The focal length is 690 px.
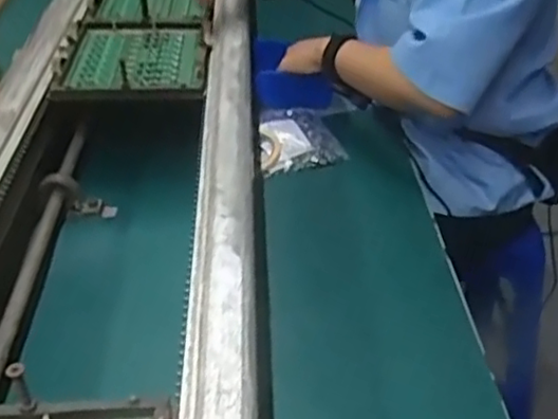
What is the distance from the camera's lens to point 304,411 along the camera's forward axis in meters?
0.576

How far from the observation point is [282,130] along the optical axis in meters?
0.943

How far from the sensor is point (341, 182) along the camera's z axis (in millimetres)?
863

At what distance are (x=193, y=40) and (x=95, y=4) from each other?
22.2cm

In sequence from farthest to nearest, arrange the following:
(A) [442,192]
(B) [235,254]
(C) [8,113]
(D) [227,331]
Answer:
(A) [442,192] > (C) [8,113] > (B) [235,254] > (D) [227,331]

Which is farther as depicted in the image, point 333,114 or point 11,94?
point 333,114

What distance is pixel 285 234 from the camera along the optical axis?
28.57 inches

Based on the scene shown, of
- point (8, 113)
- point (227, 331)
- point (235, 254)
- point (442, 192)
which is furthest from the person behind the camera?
point (442, 192)

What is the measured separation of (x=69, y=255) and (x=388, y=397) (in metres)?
0.407

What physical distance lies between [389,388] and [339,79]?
0.449 meters

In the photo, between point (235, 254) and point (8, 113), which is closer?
point (235, 254)

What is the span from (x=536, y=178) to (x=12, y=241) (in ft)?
2.266

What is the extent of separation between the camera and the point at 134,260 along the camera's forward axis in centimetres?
80.5

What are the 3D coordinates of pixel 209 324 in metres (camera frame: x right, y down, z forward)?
(-0.050, 0.083, 0.505)

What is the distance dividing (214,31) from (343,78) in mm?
196

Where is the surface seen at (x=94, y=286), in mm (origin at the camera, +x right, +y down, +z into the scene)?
(-207, 87, 793)

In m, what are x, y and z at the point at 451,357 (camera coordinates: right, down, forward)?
(0.157, 0.134, 0.617)

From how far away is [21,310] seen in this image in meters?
0.649

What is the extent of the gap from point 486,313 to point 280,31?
671 millimetres

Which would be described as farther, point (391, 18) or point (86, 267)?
point (391, 18)

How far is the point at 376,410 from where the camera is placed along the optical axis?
0.573 metres

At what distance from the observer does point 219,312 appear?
515mm

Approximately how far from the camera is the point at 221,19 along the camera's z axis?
0.996 meters
